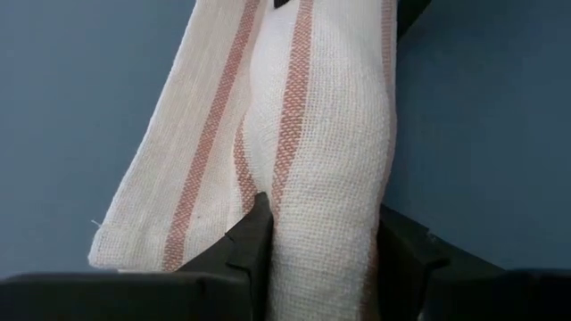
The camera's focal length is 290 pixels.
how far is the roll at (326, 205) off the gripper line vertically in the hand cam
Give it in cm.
up 1.7
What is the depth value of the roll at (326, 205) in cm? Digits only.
8.0
